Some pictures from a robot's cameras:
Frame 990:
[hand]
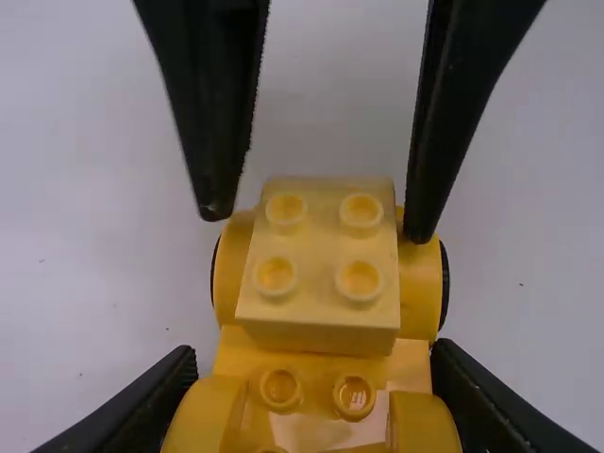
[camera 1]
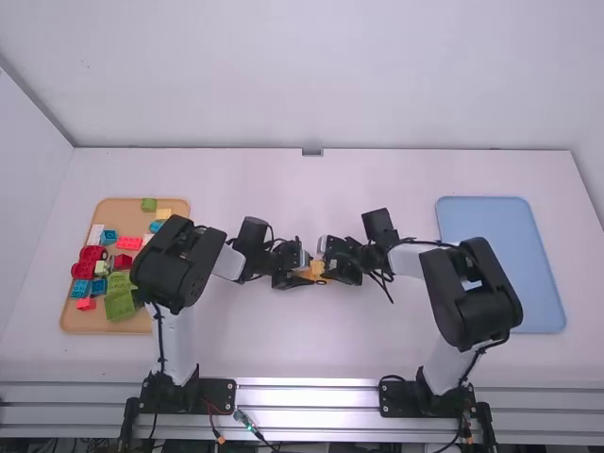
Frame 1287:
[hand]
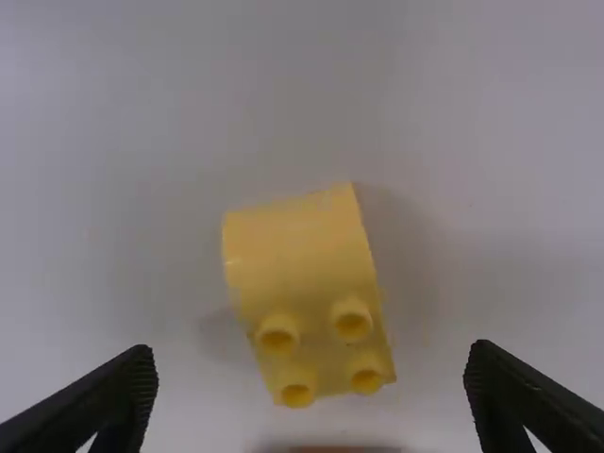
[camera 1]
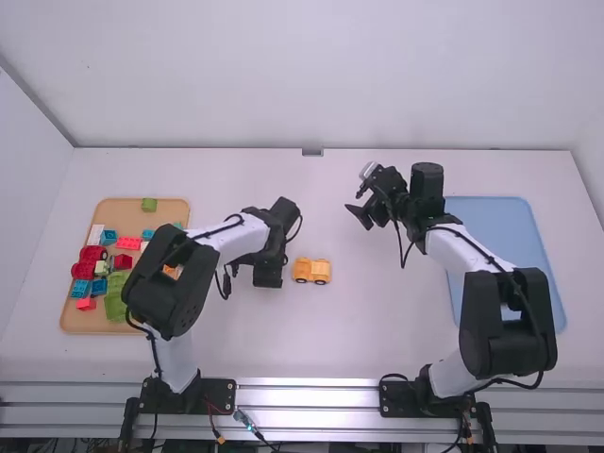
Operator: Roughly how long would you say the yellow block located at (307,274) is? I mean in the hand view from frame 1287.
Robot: ~2.0 inches
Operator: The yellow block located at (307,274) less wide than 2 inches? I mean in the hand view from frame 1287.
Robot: Yes
